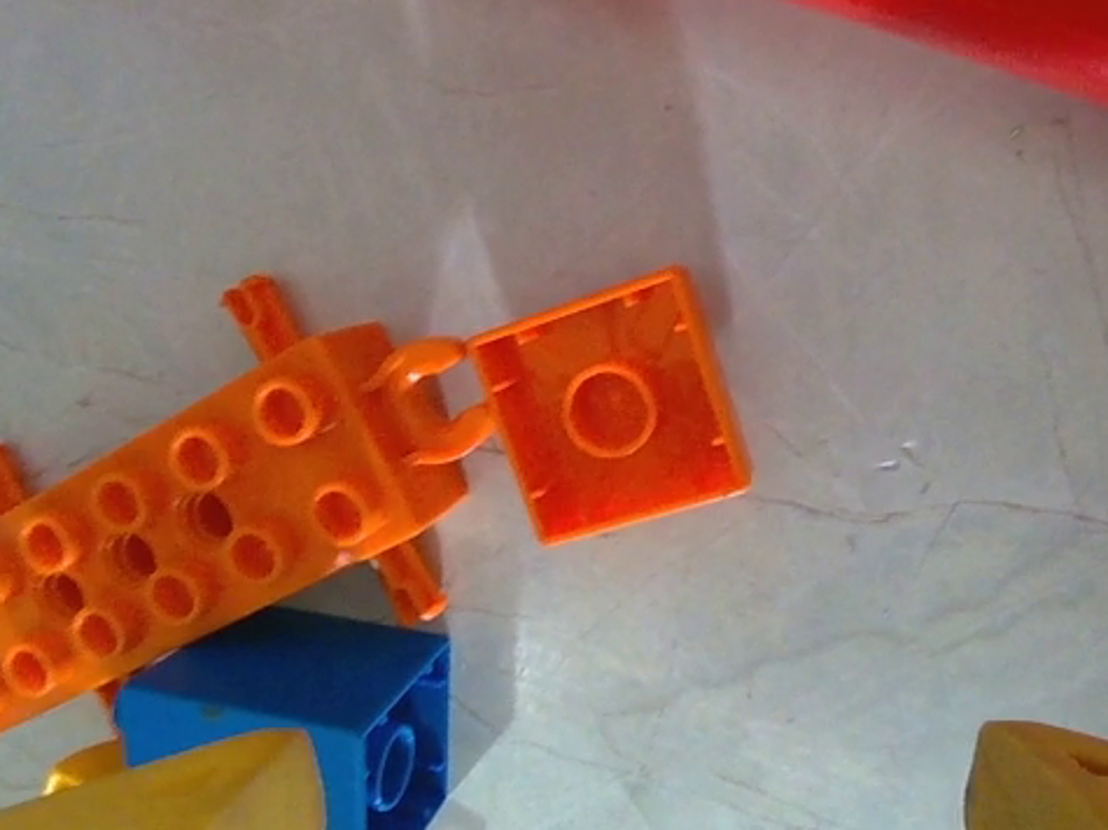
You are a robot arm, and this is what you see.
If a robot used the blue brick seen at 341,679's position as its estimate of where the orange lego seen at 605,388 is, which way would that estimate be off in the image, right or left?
Left.
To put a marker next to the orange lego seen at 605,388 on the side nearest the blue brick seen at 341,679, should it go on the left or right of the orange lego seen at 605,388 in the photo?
Left.
